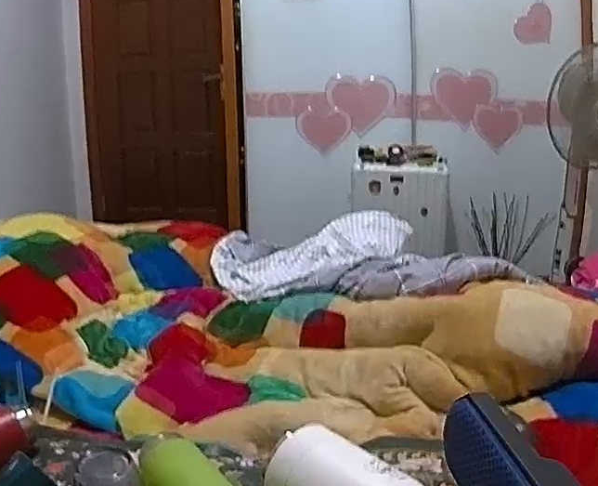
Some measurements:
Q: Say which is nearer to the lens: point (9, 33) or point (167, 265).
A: Point (167, 265)
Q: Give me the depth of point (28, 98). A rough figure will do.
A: Roughly 8ft
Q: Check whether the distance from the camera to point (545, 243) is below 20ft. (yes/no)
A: Yes
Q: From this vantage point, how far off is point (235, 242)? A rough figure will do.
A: Roughly 4ft
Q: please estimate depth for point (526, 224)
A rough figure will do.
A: Roughly 8ft
